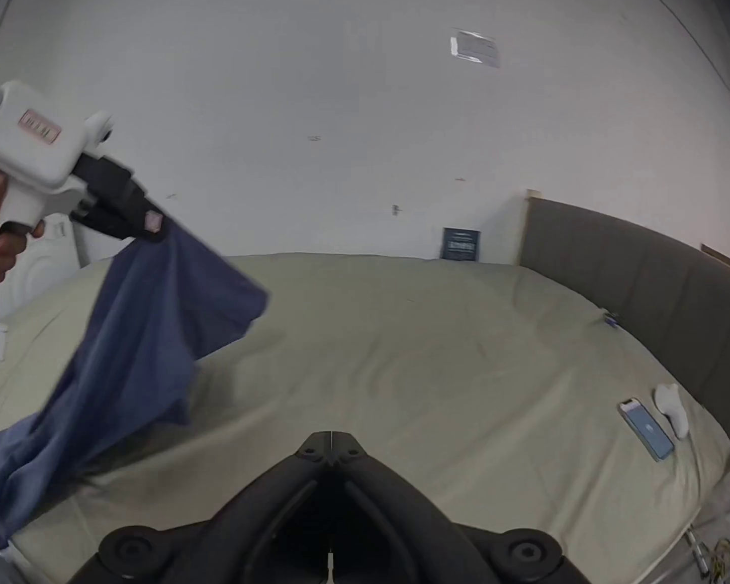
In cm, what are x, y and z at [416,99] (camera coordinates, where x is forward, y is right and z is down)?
(97.8, 22.1, -77.3)

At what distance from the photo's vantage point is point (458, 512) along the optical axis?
229mm

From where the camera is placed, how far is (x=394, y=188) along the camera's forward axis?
1112 mm

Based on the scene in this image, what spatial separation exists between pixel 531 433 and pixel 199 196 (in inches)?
52.01

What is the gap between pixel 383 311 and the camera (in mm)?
641

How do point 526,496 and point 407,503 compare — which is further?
point 526,496

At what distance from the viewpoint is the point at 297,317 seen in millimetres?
590

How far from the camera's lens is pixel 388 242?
1195 mm

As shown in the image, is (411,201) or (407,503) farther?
(411,201)

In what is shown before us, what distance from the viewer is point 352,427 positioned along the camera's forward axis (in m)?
0.335

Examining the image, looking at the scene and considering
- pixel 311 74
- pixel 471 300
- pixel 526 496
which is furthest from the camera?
pixel 311 74

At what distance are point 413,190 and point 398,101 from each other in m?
0.374

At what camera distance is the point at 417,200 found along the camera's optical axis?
113.9cm

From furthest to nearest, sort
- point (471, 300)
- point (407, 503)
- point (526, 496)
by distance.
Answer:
point (471, 300), point (526, 496), point (407, 503)

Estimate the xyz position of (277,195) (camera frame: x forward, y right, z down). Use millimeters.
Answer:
(1078, -346, -394)

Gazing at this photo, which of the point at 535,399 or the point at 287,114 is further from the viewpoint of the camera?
the point at 287,114

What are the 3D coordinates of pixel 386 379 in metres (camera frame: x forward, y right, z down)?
(0.427, 0.035, 0.135)

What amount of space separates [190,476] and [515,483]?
0.375 meters

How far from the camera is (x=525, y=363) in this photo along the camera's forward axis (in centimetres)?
47.5

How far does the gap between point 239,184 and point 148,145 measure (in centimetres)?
50.8

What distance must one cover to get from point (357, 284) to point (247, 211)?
0.633m

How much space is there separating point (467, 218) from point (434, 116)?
1.477ft

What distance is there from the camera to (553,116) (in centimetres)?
101.1
